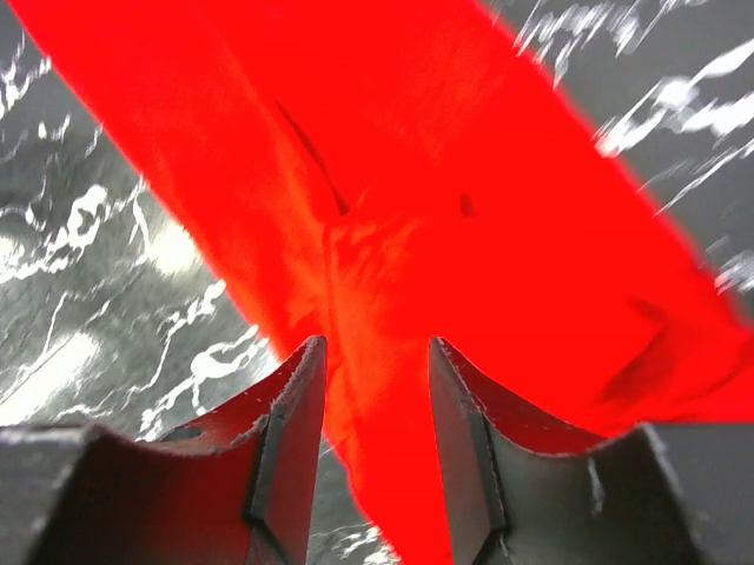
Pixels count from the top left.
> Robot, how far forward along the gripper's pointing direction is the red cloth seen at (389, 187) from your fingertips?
13.6 cm
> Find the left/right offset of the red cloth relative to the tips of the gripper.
Right by 0.7 cm
